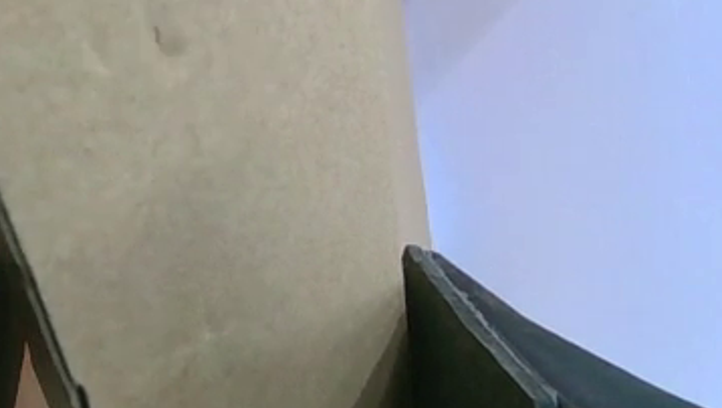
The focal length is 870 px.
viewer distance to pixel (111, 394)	98 mm
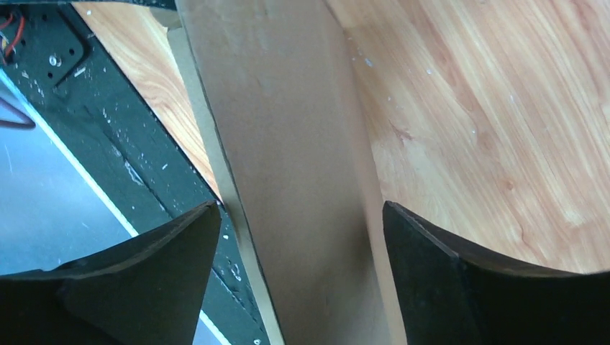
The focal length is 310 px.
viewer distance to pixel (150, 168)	349 mm
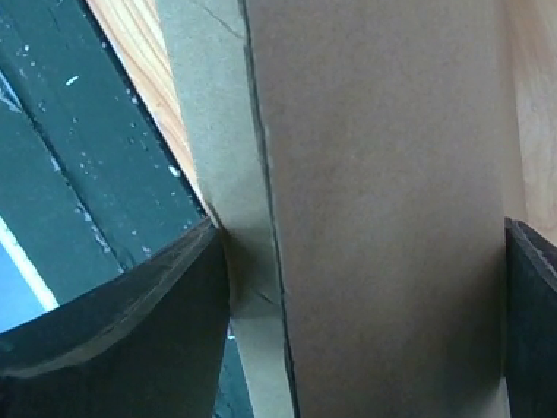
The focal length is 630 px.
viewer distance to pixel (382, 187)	110 mm
